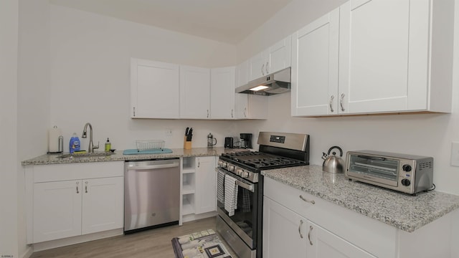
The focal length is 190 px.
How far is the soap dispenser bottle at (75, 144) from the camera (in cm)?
249.4
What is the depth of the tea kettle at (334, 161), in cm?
167.3
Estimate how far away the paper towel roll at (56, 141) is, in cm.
239.5
